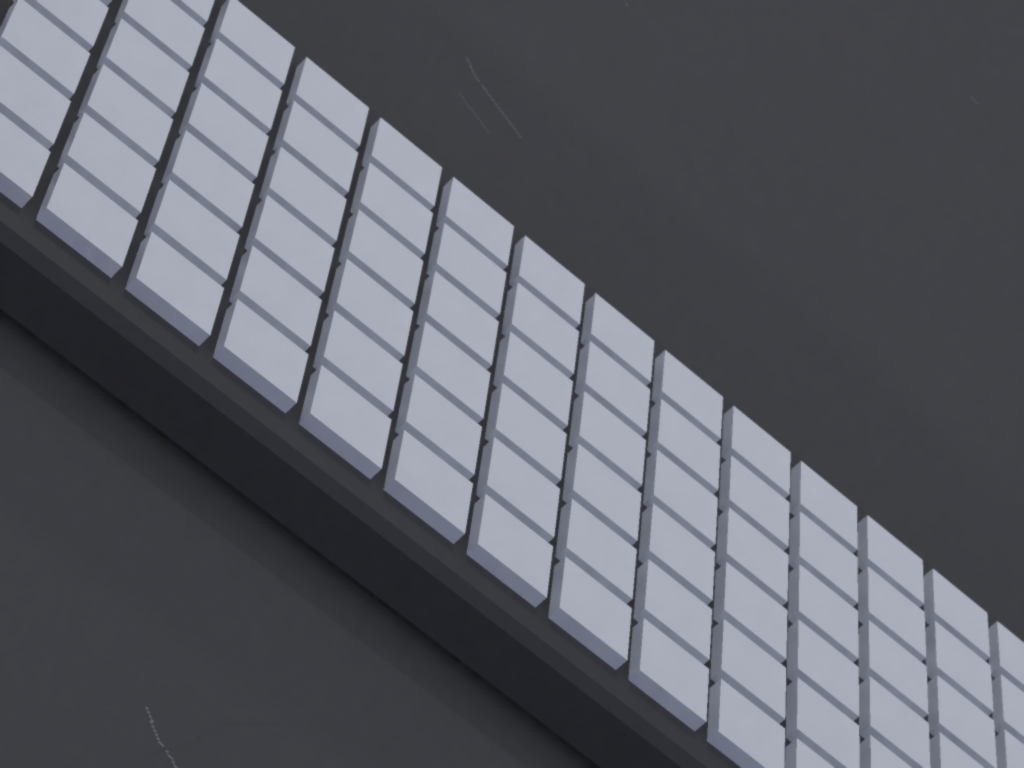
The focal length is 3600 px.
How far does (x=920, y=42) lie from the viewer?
40.55 inches

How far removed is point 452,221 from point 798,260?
179 mm

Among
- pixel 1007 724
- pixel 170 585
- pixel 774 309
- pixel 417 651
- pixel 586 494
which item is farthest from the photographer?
pixel 774 309

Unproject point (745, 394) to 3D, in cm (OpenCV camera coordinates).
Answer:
(5.1, 0.2, 78.6)

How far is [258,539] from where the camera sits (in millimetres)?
608

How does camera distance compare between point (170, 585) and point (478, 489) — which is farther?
point (478, 489)

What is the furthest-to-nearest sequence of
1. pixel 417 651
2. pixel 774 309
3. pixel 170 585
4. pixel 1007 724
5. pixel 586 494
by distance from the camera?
1. pixel 774 309
2. pixel 1007 724
3. pixel 586 494
4. pixel 417 651
5. pixel 170 585

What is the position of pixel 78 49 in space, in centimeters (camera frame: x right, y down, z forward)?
(-7.7, -5.9, 63.7)

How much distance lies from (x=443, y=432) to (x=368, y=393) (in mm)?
17

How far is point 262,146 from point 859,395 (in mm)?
215

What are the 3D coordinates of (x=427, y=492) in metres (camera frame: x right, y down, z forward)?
(-0.015, 0.019, 0.621)

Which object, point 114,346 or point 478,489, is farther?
point 478,489

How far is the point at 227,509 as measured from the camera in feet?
1.99

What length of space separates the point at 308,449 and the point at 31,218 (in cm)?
6.1

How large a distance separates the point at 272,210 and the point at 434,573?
78 millimetres

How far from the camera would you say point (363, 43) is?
2.513 feet

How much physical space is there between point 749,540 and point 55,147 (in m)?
0.17

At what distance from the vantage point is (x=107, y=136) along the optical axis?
24.56 inches

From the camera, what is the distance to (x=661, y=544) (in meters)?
0.67

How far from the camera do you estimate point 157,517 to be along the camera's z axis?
0.59 meters

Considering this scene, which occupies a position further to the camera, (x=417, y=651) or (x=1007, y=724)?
(x=1007, y=724)

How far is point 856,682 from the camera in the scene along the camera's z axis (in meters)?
0.69

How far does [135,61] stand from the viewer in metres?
0.65
